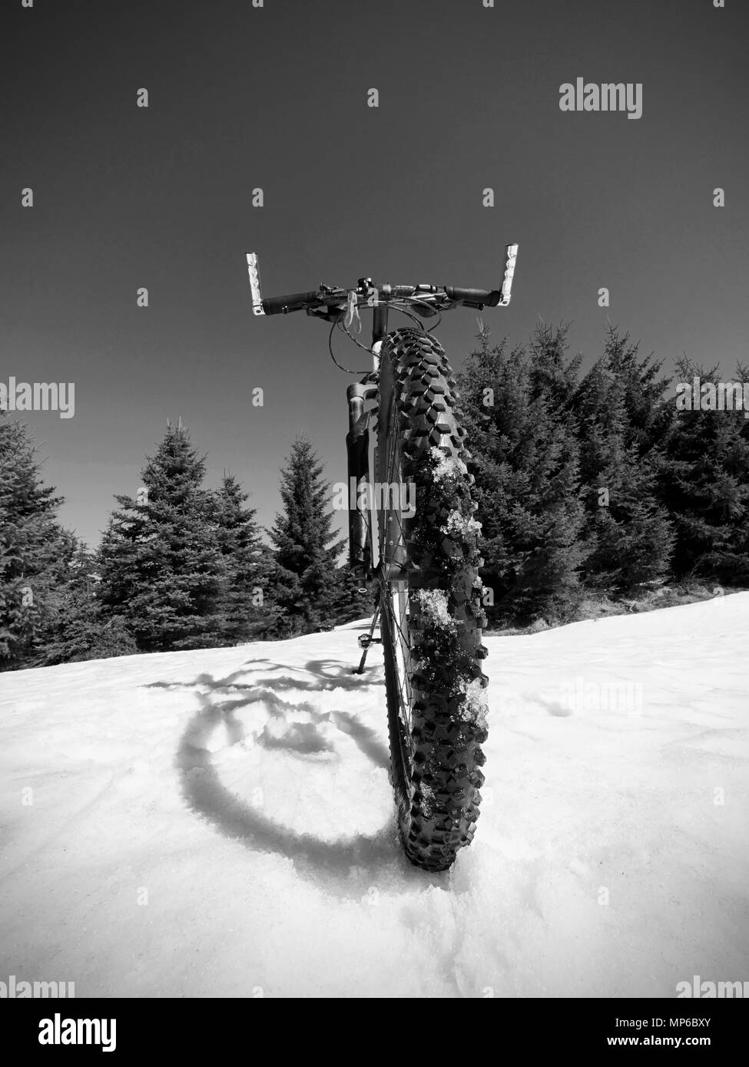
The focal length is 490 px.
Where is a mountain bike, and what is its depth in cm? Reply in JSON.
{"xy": [413, 547], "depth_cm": 73.0}
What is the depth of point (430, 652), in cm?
70.4
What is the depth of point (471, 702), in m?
0.698
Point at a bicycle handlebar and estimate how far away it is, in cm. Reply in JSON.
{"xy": [382, 292], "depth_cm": 127.7}
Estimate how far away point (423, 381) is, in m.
0.818
